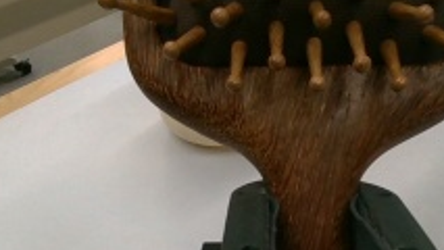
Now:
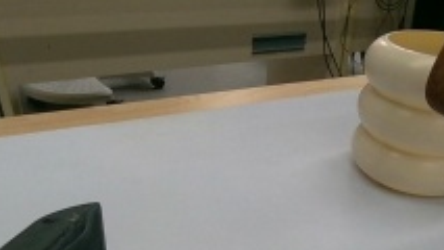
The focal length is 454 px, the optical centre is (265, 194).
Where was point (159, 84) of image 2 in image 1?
[26, 68]
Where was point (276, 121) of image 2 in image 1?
[88, 102]
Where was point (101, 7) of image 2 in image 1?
out of view
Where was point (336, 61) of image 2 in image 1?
out of view
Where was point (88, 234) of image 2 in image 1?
on the gripper
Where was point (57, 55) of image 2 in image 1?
out of view
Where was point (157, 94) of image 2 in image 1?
[27, 80]
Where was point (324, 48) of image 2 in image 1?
out of view
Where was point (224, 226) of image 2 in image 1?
out of view
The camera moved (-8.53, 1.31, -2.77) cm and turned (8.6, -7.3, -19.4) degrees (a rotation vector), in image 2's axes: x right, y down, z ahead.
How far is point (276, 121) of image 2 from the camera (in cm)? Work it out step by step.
Same point in image 1: (88, 102)
Lens distortion: small
Without the rotation = (88, 102) rotated by (-8.6, 7.3, 19.4) degrees = (181, 132)
Parallax in x = 181 - 276 = -95 px
Pixels from centre = 181 - 265 = -84 px
Depth = (focal length × move right - pixels from centre × move ahead) / parallax = (454 × (-8.53) - (-84) × (-2.77)) / (-95) = (-3872.62 - 232.68) / (-95) = -4105.3 / (-95) = 43.2 cm
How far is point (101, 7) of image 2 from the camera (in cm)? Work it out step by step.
Same point in image 1: out of view, so can't triangulate
Depth ≈ 127.9 cm
